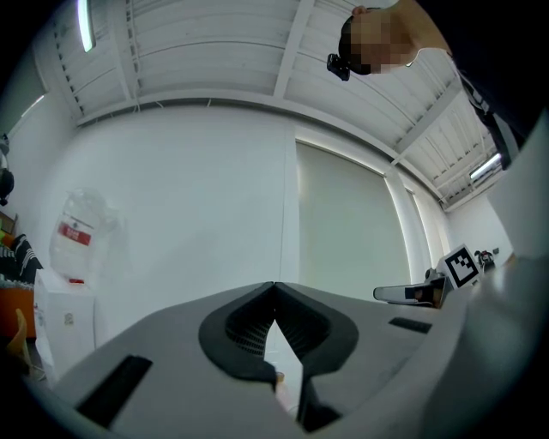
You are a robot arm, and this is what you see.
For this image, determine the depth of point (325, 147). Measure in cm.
145.9
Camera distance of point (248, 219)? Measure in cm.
66.1
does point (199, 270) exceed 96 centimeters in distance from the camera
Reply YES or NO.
NO
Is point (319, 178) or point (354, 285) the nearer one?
point (354, 285)
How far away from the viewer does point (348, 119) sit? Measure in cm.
133.3
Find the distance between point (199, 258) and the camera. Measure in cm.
52.7
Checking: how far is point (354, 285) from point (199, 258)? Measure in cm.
104.1
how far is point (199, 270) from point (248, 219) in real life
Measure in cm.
33.7
